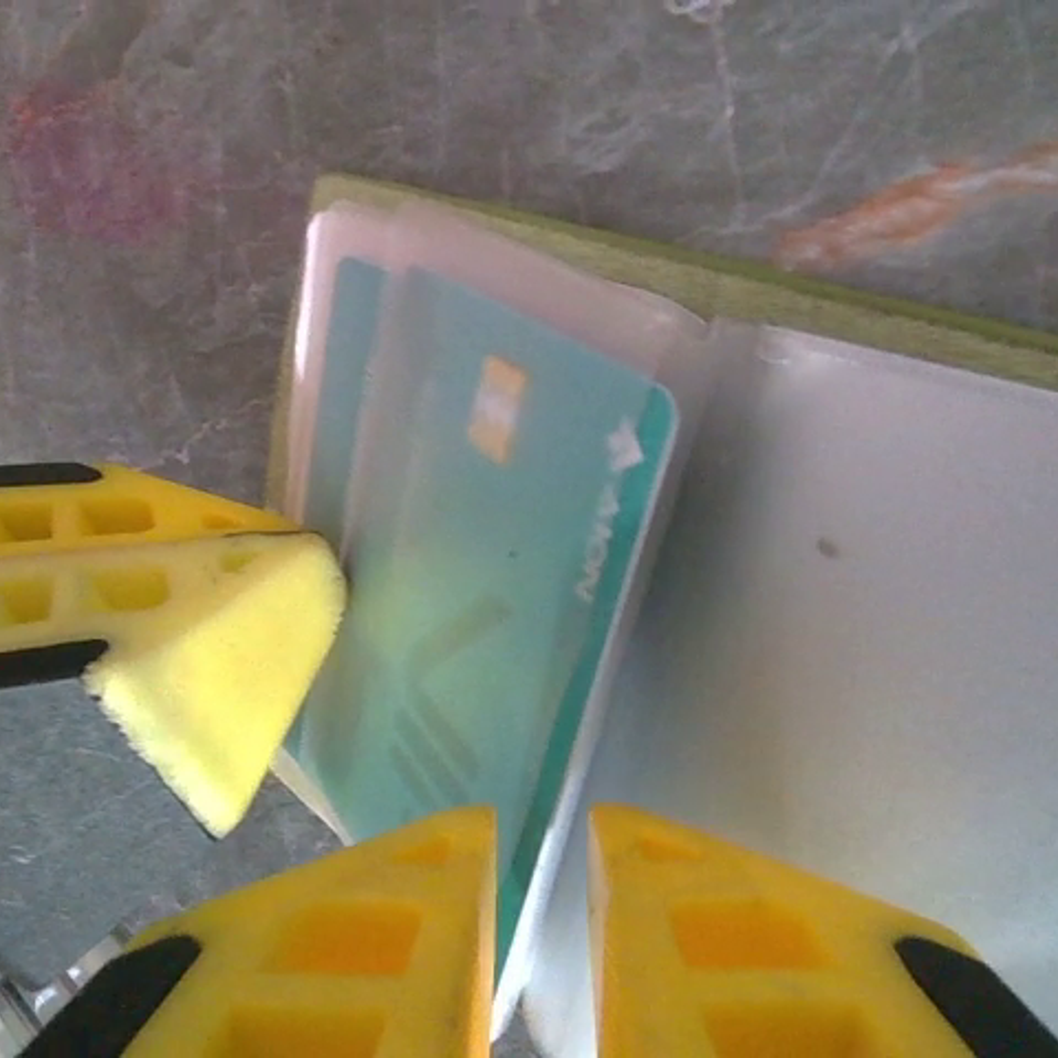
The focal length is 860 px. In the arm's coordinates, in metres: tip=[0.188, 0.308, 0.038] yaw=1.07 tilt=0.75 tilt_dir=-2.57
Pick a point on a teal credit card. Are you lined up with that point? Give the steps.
Teal credit card: pixel (492, 508)
Where the gripper would land if it went straight down: (636, 791)
Gap right in the picture ~ -0.015 m
Gap up in the picture ~ 0.035 m
Picture right, in the arm's axes = (cos(yaw), sin(yaw)) = (cos(1.07), sin(1.07)) = (0.480, 0.877)
Picture up, in the arm's axes = (-sin(yaw), cos(yaw)) = (-0.877, 0.480)
Move = gap right * picture right + gap up * picture up = -0.015 * (0.480, 0.877) + 0.035 * (-0.877, 0.480) = (-0.038, 0.004) m
Goal = tip + move = (0.188, 0.308) + (-0.038, 0.004) = (0.150, 0.312) m
Length of the move = sqrt((-0.038)**2 + 0.004**2) = 0.038 m
Lined up (within 0.02 m)? 0.038 >= 0.02, so no
